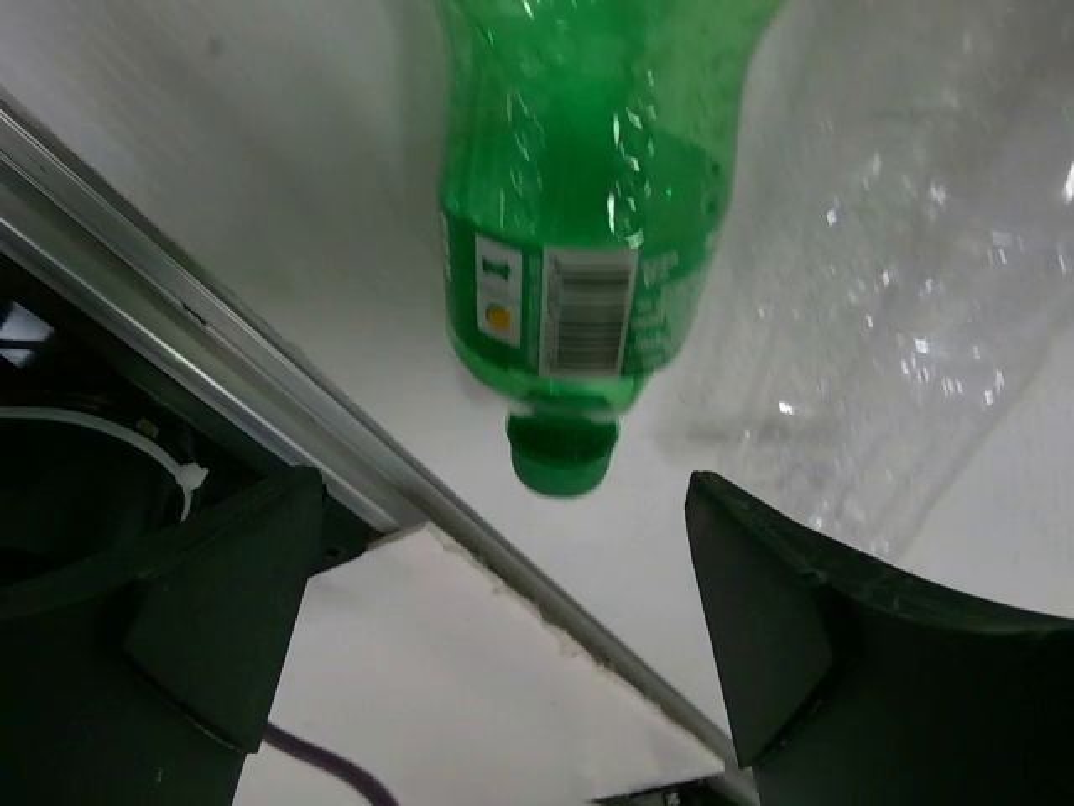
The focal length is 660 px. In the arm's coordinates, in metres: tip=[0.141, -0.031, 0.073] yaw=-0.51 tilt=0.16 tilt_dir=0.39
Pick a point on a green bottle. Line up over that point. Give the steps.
Green bottle: at (588, 177)
Spot straight below the gripper: (486, 314)
Offset right in the picture ≈ 0.017 m
Offset up in the picture ≈ 0.067 m
Picture right, in the arm's axes = (cos(yaw), sin(yaw)) = (cos(-0.51), sin(-0.51)) = (0.873, -0.488)
Picture up, in the arm's axes = (-sin(yaw), cos(yaw)) = (0.488, 0.873)
Move = offset right × picture right + offset up × picture up = 0.017 × (0.873, -0.488) + 0.067 × (0.488, 0.873) = (0.048, 0.050) m
Target = tip + move = (0.141, -0.031) + (0.048, 0.050) = (0.189, 0.019) m
Distance to move = √(0.048² + 0.050²) = 0.069 m
Lined up before the move (within 0.02 m)? 0.069 ≥ 0.02, so no
